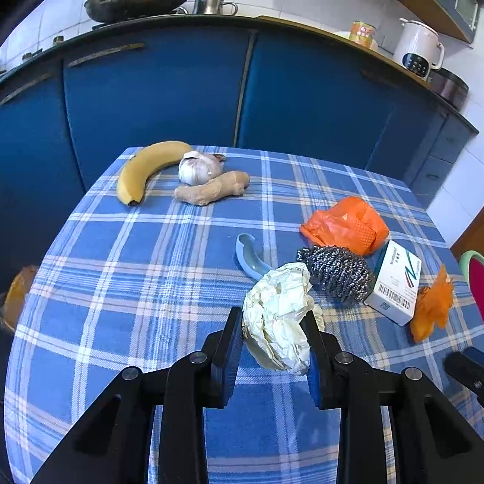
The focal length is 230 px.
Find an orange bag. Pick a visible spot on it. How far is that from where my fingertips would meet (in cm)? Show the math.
Where the fingertips would meet: pixel (273, 314), depth ≈ 13.1 cm
Orange bag: pixel (352, 224), depth ≈ 21.1 cm
Forward = object depth - fingertip depth = 21.1 - 13.1 = 8.0 cm
Right of the fingertips ≈ 7.5 cm
Down from the fingertips ≈ -6.4 cm
Straight-line distance = √(forward² + right² + down²) = √(8.0² + 7.5² + (-6.4)²) = 12.7 cm
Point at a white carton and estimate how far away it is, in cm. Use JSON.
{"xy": [393, 296], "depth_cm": 18.9}
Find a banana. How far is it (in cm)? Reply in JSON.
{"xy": [162, 155], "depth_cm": 26.4}
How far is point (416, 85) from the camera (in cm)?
47.8
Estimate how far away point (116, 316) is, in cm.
14.7
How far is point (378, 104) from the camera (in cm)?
51.5
